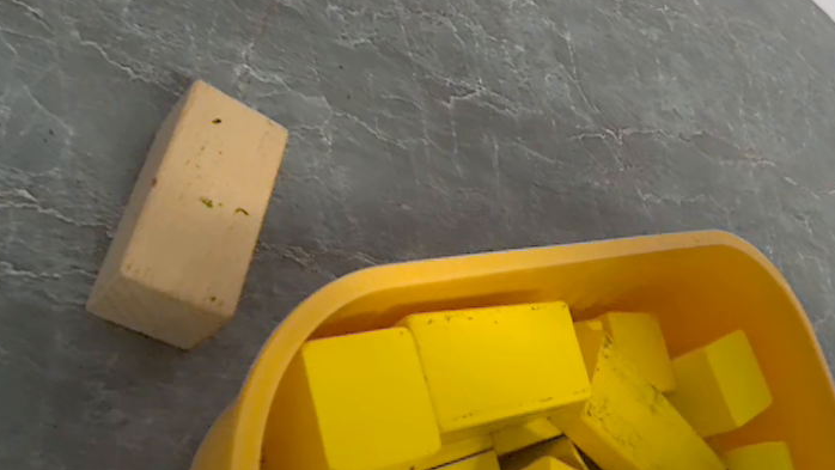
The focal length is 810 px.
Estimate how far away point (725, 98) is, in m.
0.49
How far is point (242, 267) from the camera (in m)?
0.21
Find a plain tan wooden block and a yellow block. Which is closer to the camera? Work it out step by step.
Plain tan wooden block: at (174, 270), depth: about 20.1 cm
Yellow block: at (349, 420), depth: about 18.1 cm
Compare the depths: 18.1 < 20.1
Closer: yellow block
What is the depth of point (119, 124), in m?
0.24
